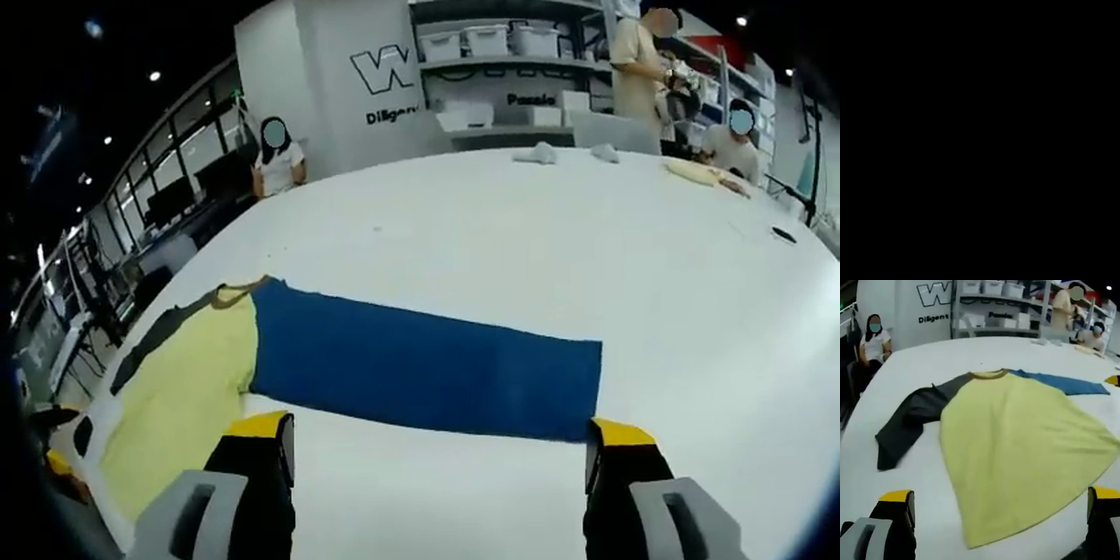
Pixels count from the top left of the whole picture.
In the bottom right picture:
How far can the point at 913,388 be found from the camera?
0.41m

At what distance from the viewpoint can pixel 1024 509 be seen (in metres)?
0.16

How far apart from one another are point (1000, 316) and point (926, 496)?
3027 mm

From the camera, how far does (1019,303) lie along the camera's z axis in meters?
2.18

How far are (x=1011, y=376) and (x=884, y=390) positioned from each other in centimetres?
42.5

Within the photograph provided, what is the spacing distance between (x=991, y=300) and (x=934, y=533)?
303.1cm

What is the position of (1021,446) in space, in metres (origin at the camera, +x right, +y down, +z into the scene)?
(0.071, 0.047, 0.241)

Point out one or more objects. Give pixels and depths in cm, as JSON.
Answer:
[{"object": "round white table", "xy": [915, 362], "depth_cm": 58.8}]

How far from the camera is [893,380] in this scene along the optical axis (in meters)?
0.46

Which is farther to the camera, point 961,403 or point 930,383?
point 930,383

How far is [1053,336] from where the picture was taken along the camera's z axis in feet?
3.87

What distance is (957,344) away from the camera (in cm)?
82.2

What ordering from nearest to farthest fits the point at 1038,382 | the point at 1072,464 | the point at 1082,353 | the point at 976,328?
1. the point at 1072,464
2. the point at 1038,382
3. the point at 1082,353
4. the point at 976,328

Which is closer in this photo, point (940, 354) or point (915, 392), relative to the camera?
point (915, 392)

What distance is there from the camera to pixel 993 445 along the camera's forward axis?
246mm

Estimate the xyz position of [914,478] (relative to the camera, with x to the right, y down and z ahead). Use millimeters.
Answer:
(-106, 90, 200)

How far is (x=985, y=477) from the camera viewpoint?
202 millimetres

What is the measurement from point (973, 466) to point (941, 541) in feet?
0.41
